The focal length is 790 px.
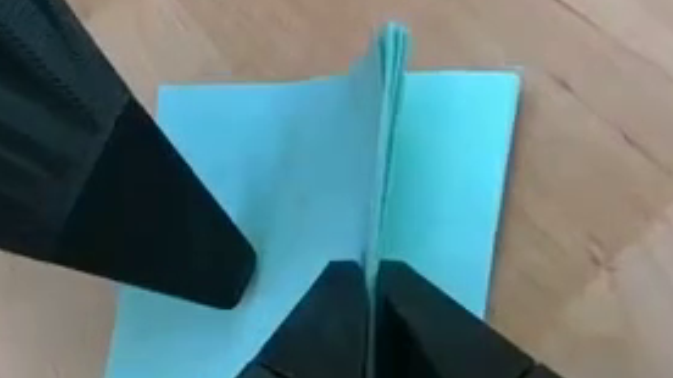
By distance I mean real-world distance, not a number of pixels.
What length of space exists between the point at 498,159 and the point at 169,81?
79mm

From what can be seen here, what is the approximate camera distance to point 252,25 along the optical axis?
15.8cm

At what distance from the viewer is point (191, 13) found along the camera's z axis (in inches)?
6.68

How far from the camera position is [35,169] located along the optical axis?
0.386 ft

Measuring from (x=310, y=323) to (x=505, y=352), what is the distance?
0.02 meters

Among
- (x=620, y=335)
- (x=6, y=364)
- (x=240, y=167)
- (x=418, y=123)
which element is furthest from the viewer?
(x=6, y=364)

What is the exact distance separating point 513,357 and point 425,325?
0.035 ft

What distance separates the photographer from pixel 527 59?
123 millimetres

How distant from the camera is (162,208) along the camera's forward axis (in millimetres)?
130

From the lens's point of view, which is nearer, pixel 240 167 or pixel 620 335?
pixel 620 335

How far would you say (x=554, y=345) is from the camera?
0.365ft

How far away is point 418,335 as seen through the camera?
0.08 metres

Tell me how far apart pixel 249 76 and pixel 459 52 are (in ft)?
0.15

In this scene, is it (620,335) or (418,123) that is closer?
(620,335)

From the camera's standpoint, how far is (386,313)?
9.2cm

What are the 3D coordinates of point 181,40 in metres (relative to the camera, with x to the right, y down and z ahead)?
(-0.034, -0.032, 0.169)

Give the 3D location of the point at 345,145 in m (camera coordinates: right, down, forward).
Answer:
(0.001, -0.008, 0.138)

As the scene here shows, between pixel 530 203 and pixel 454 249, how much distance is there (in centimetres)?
1.3

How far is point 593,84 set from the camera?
11.6 cm

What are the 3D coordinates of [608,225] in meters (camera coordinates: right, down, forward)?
(0.037, 0.005, 0.111)

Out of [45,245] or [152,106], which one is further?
[152,106]

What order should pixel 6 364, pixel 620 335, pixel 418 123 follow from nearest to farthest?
pixel 620 335 → pixel 418 123 → pixel 6 364
